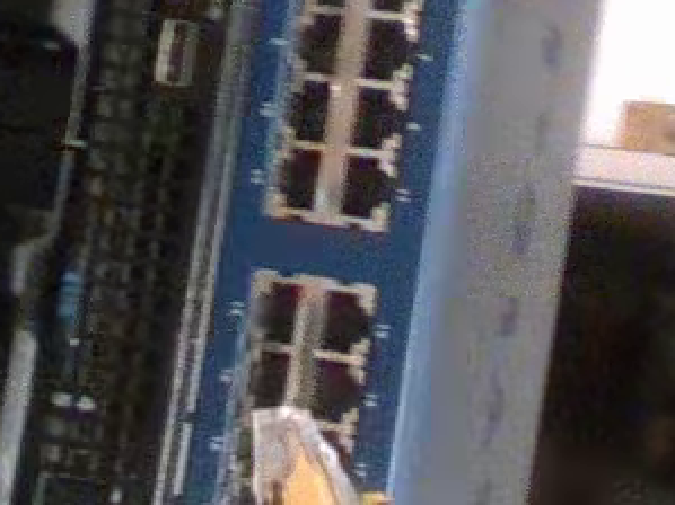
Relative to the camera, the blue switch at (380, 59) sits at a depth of 27.2 centimeters.
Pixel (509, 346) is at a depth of 38.7 centimeters.
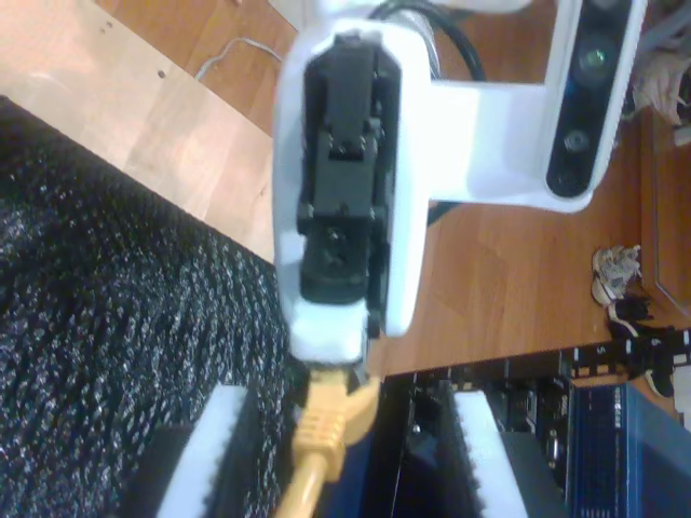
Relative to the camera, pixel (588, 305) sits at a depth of 295.7 centimeters.
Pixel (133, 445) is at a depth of 45.1 centimeters.
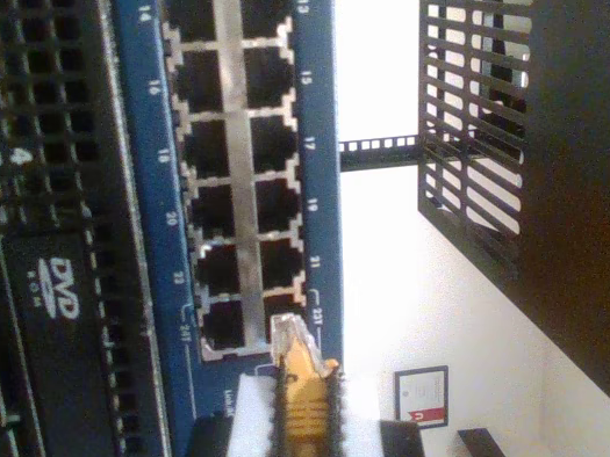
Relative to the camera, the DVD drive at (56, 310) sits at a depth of 14.2 centimeters.
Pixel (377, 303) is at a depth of 304.9 centimeters.
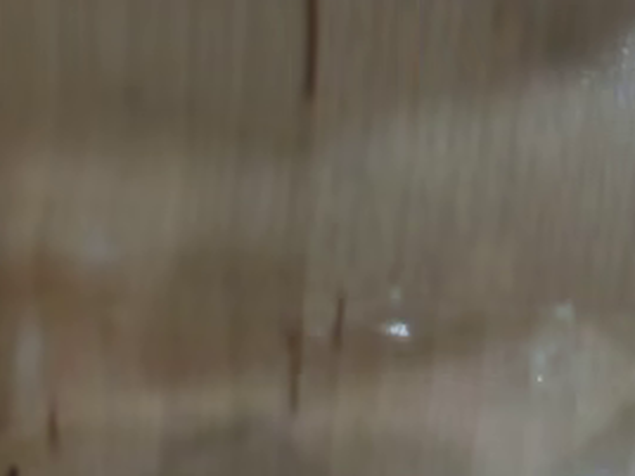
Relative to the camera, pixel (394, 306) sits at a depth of 16.9 centimeters.
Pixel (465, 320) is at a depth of 17.0 centimeters.
